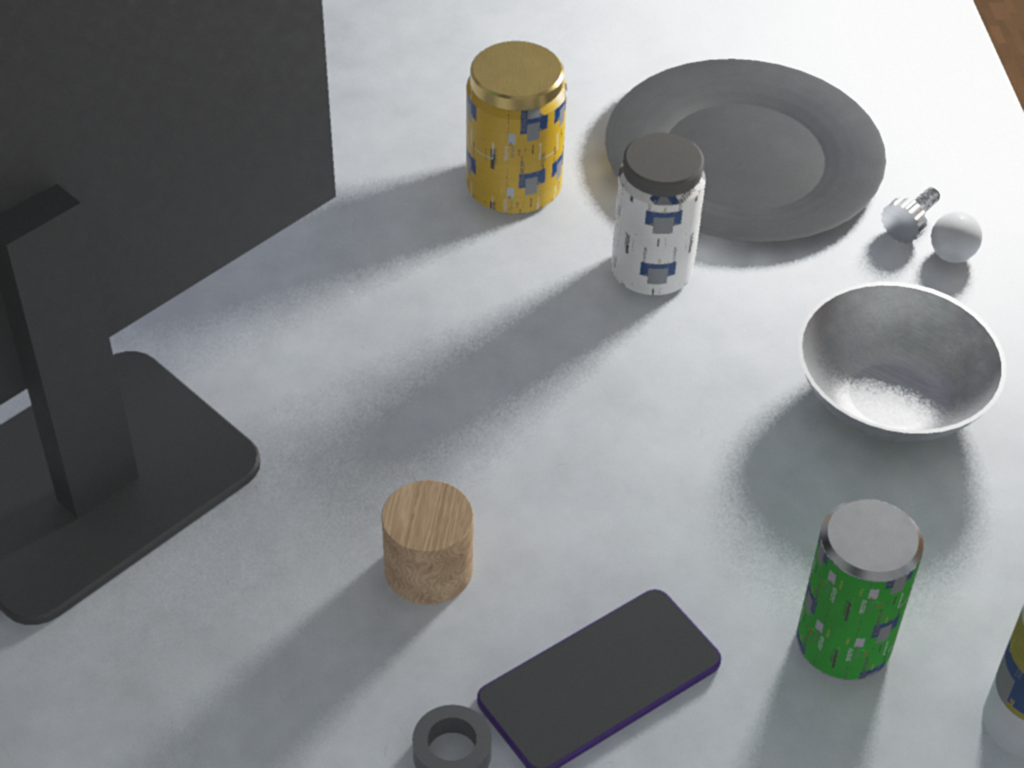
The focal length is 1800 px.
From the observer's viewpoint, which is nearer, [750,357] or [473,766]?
[473,766]

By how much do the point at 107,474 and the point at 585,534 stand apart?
346mm

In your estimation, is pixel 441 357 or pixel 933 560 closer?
pixel 933 560

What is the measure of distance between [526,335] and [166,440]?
297 millimetres

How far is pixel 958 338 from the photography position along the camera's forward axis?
55.19 inches

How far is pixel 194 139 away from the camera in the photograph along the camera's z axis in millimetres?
1202

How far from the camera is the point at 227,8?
1.157m

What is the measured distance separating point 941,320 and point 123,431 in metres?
0.632

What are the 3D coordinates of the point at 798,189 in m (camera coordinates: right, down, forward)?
(0.248, -0.168, 1.554)

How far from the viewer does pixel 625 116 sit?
5.248ft

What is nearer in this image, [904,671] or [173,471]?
[904,671]

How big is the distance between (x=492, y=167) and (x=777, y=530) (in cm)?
39.9

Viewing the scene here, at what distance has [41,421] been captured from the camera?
48.36 inches

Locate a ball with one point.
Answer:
[956, 236]

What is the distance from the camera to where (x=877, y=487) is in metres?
1.337

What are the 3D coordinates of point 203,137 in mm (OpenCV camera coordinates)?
(-207, -166, 1207)

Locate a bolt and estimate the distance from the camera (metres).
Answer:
[909,215], 1.491 metres

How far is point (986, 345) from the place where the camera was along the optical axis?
1380 mm

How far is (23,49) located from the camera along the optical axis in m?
1.051
